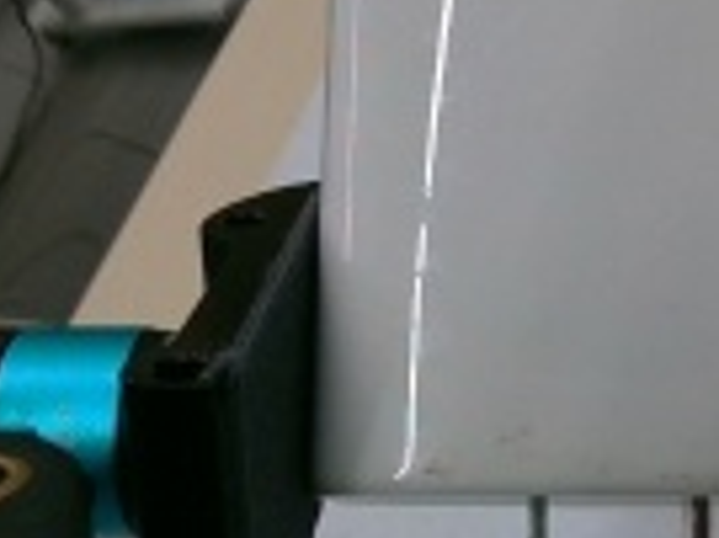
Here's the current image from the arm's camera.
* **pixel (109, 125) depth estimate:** 1.79 m
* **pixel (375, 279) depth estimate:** 0.09 m
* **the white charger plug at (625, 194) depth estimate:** 0.09 m
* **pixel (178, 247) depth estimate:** 0.43 m
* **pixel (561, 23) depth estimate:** 0.10 m
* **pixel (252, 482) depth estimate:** 0.08 m
